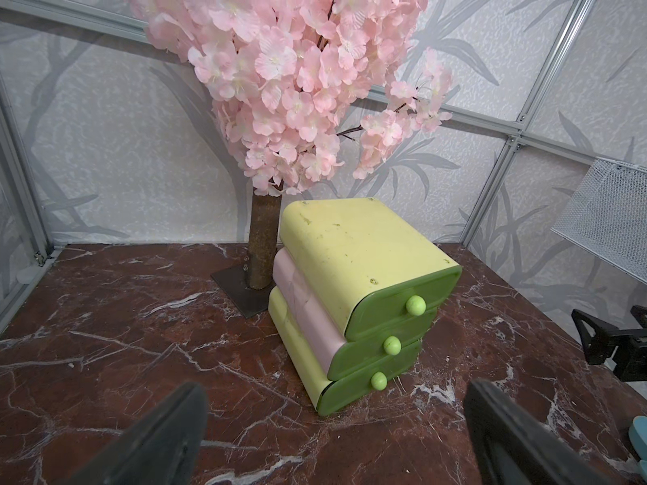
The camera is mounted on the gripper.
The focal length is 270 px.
Along the tool axis, the small green knob at (377, 379) sits beyond the tool tip by 0.210 m.
Aligning the TCP with the small green knob at (377, 379) requires a shift to the right.
The distance from the fingertips to the pink strip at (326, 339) is 0.252 m.
